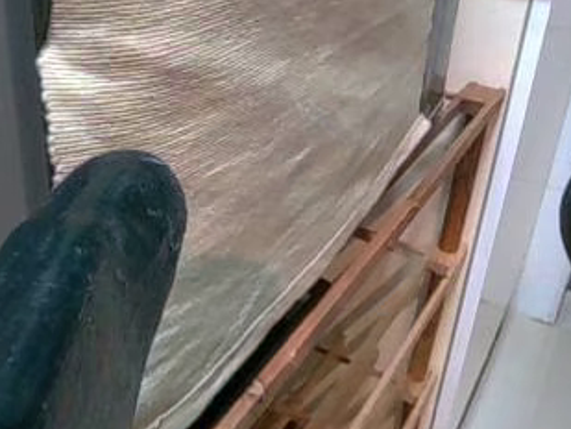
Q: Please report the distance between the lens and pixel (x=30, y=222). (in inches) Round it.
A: approx. 3 in
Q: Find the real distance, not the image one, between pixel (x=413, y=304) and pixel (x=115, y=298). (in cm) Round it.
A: approx. 72 cm
